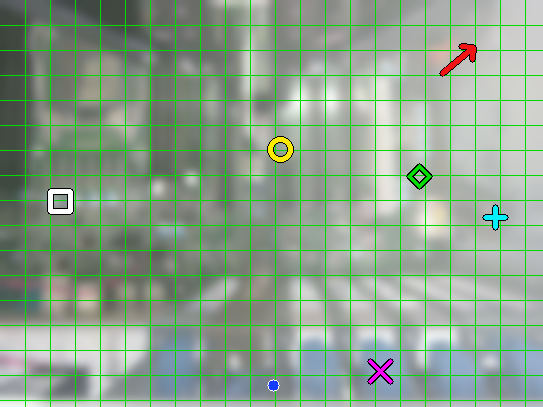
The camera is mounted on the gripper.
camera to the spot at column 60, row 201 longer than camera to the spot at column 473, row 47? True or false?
true
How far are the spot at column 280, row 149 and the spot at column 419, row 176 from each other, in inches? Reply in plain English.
The distance is about 4 inches.
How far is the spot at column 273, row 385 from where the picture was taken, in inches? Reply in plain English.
4 inches from the camera.
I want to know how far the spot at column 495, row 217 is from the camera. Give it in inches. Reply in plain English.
That's 6 inches.
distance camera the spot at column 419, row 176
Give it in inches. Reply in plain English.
8 inches or so.
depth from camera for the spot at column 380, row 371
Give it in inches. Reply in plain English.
Roughly 4 inches from the viewpoint.
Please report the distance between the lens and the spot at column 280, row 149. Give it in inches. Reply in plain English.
Roughly 9 inches from the viewpoint.
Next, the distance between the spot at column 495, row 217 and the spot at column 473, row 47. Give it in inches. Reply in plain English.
Looks like 4 inches.
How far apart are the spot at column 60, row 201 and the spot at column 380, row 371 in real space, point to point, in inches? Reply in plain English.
My estimate is 9 inches.
